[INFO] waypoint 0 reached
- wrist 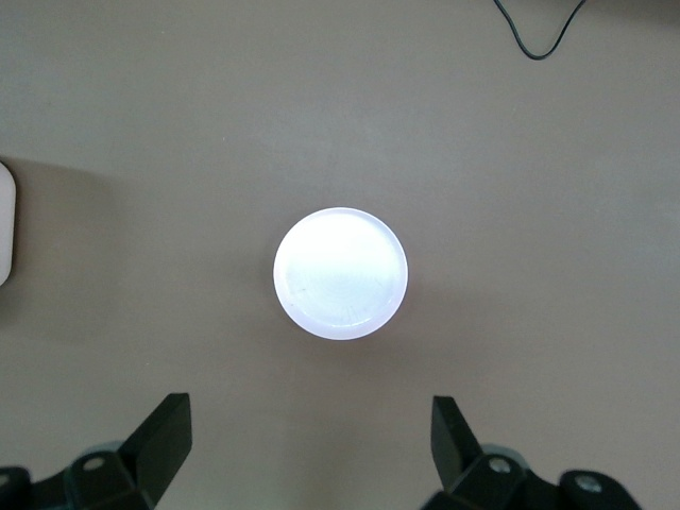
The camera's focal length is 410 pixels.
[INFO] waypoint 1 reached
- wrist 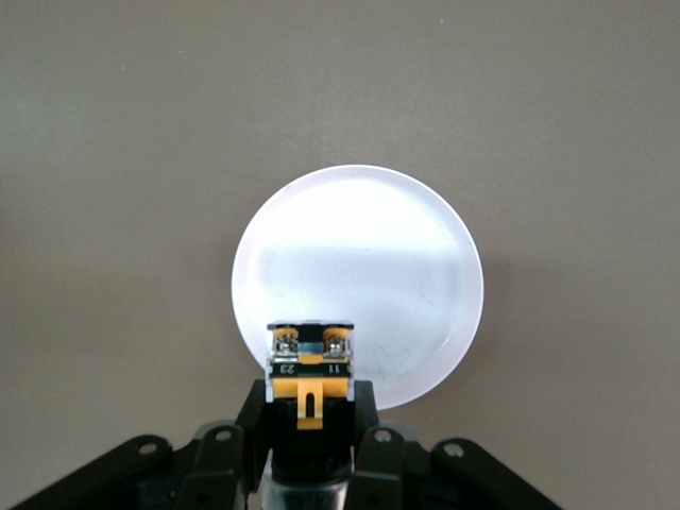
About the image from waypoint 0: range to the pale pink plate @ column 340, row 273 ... 58 centimetres
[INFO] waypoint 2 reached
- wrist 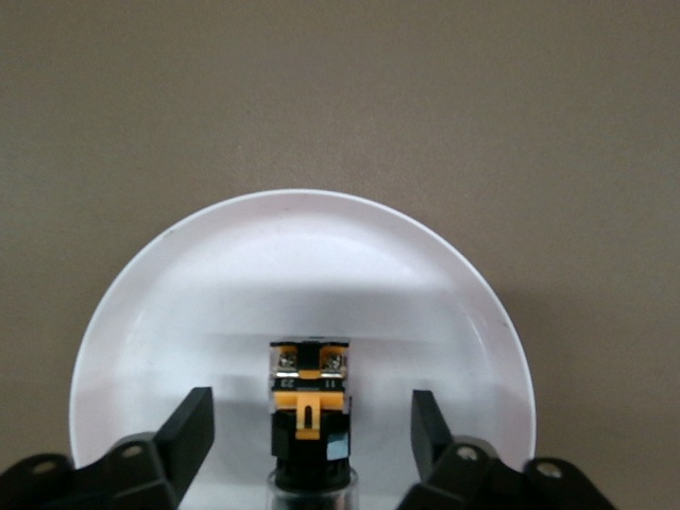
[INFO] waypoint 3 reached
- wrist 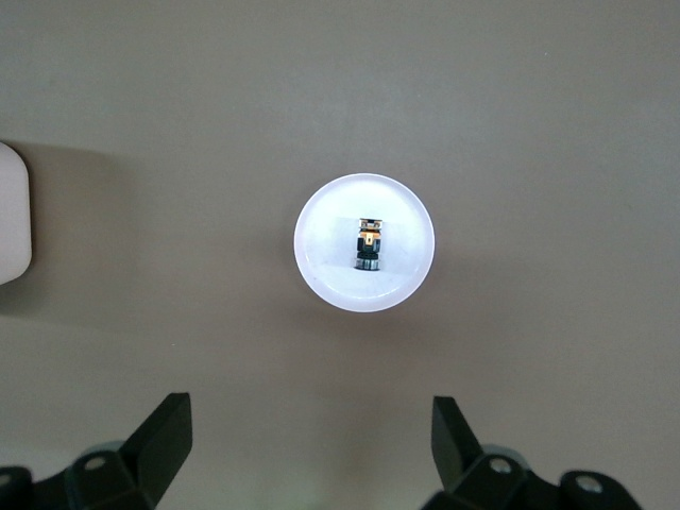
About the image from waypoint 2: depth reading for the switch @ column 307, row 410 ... 14 centimetres
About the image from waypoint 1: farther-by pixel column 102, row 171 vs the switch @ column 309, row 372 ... 19 centimetres
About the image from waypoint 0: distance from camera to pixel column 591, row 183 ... 56 centimetres
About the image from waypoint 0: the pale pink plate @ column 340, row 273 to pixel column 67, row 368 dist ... 44 centimetres
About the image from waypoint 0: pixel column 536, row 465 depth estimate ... 61 centimetres
